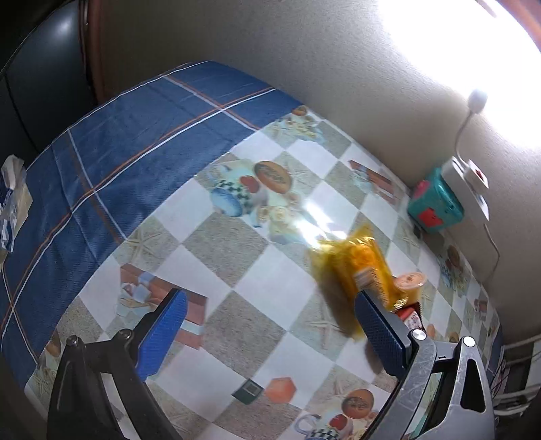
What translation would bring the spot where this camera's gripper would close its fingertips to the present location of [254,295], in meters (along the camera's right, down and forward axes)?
(-0.014, 0.024, 0.058)

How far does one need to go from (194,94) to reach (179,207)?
23.2 cm

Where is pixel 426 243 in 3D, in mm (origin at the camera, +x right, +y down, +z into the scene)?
(271, 19, 285)

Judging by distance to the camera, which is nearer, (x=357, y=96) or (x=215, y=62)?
(x=357, y=96)

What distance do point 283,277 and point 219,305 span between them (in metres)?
0.068

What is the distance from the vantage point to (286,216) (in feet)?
0.757

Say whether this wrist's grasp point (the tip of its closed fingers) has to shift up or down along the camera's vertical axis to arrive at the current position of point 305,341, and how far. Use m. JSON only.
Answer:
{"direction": "down", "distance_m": 0.071}

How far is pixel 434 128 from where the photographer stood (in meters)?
0.223

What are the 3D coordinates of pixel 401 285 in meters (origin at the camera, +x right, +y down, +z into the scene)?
(0.161, 0.065, 0.210)

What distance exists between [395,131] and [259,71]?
29.0cm

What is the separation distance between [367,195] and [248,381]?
285 mm

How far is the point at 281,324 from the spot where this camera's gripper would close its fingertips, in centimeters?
7.5

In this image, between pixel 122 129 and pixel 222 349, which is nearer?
pixel 222 349

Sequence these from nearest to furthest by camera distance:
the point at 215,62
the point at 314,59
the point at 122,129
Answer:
the point at 122,129
the point at 314,59
the point at 215,62

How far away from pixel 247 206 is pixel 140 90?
32.8 cm

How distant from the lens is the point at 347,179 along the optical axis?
0.285 m

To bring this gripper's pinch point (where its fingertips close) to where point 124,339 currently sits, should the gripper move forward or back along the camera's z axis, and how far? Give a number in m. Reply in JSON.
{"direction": "back", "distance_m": 0.071}

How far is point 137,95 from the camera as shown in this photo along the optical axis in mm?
260

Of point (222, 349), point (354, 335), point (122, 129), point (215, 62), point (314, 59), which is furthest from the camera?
point (215, 62)

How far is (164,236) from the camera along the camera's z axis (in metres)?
0.187

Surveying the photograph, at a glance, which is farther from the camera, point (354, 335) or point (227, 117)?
point (227, 117)

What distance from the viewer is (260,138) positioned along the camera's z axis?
0.271m

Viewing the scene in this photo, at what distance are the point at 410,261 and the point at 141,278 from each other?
0.346 metres

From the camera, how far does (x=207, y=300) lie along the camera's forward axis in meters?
0.175

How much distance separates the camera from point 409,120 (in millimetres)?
246

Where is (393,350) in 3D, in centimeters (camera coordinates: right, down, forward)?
(5.0, 4.8, 6.3)

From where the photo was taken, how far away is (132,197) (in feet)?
0.630
